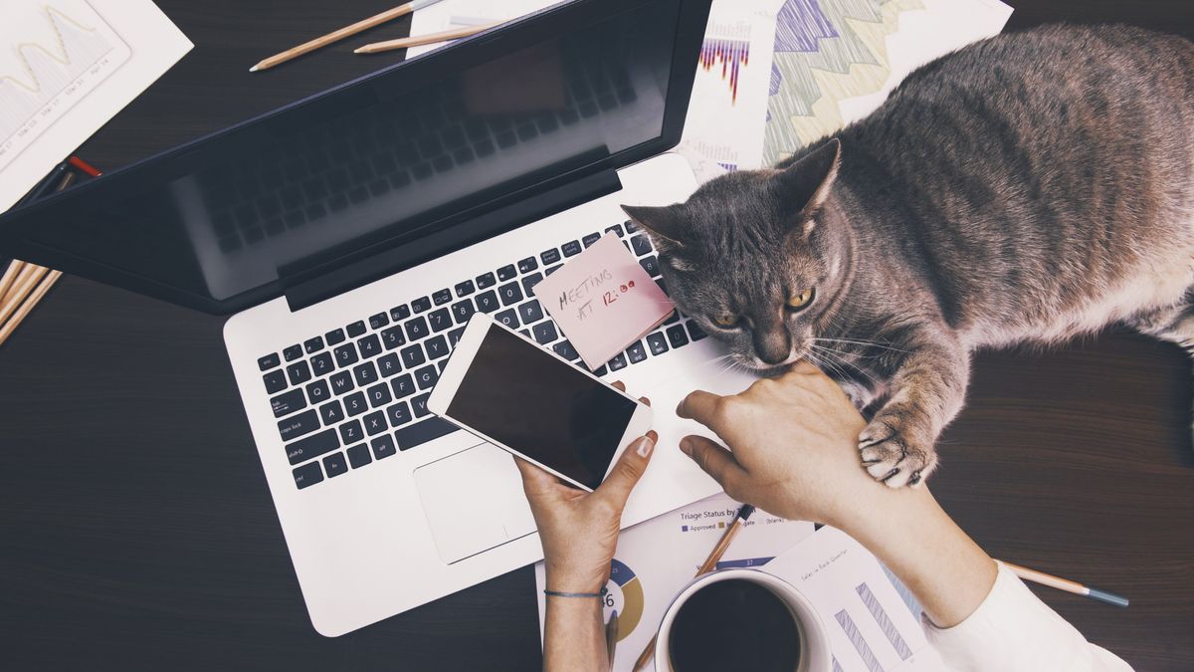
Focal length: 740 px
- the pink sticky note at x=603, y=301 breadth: 91mm
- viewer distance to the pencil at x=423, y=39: 547mm
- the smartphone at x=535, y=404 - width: 67mm
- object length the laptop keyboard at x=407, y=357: 279mm
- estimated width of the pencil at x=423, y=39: 7mm
